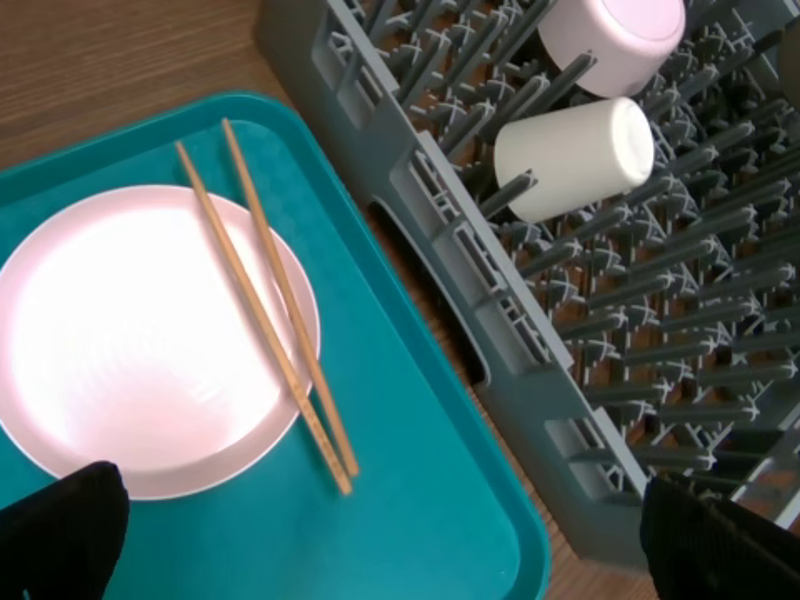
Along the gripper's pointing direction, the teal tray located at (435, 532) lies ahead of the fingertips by 0.187 meters.
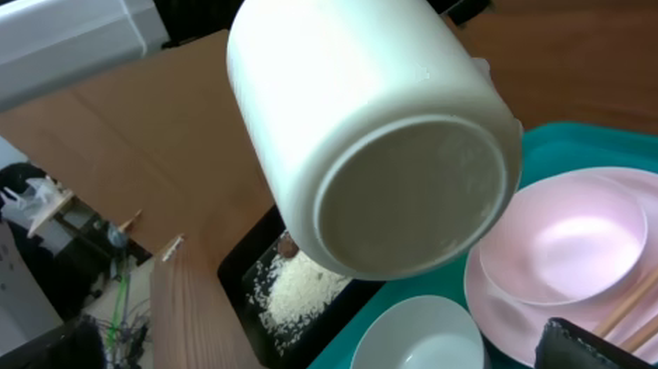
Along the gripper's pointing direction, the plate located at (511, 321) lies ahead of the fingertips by 0.213 meters.
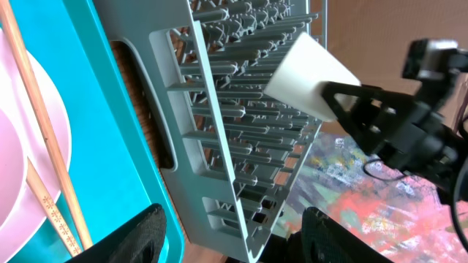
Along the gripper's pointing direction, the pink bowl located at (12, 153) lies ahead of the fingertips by 0.048 meters.
